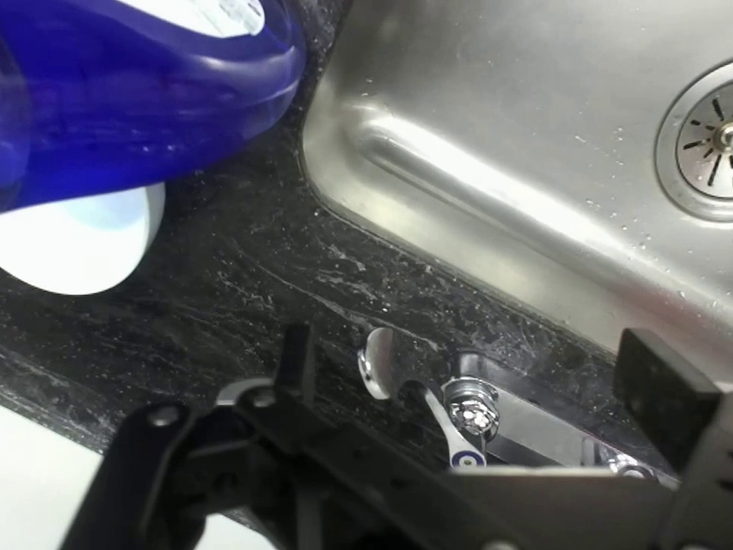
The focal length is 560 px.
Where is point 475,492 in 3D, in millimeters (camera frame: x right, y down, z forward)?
(18, 36, 93)

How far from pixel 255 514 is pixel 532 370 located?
0.248 metres

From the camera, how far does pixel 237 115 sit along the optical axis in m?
0.183

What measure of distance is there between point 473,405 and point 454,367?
0.033 meters

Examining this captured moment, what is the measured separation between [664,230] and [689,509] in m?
0.389

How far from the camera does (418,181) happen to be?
0.399m

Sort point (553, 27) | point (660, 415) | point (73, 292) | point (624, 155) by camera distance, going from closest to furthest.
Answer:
point (660, 415)
point (73, 292)
point (553, 27)
point (624, 155)

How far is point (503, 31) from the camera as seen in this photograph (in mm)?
382

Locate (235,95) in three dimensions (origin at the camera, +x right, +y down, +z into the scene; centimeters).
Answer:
(-4.1, -5.7, 17.7)

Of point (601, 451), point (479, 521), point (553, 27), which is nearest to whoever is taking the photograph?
point (479, 521)

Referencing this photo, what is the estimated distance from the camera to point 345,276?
32.3 cm

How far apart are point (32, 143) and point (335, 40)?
180 mm

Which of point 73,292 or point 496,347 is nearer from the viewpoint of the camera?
point 73,292

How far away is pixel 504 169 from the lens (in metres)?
0.412

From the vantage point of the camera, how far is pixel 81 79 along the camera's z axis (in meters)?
0.130

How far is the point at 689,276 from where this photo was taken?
16.85 inches

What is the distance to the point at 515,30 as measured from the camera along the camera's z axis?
381mm

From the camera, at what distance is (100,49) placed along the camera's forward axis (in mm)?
132

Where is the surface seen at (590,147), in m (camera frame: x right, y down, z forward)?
(0.161, -0.091, 0.403)

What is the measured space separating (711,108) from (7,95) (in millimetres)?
417

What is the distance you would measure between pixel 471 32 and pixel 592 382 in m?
0.243

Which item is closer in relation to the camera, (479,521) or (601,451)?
(479,521)

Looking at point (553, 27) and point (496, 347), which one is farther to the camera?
point (553, 27)
